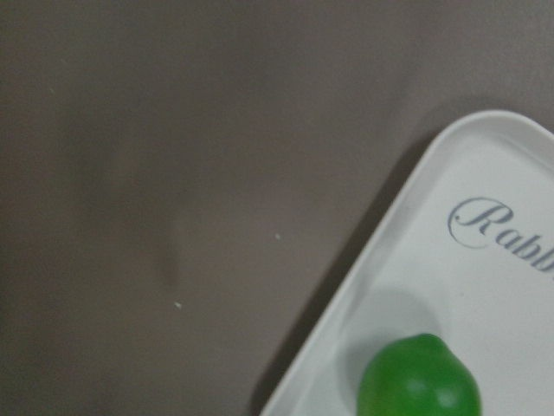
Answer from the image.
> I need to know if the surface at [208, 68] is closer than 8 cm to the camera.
no
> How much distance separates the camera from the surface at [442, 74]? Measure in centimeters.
I'd say 19.3 cm.
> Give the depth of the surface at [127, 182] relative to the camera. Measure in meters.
0.201 m, roughly.
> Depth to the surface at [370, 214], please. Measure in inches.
Roughly 7.9 in from the viewpoint.
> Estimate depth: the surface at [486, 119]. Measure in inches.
It's roughly 7.3 in from the lens.
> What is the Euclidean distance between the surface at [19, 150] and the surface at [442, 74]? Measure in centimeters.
I'd say 21.1 cm.
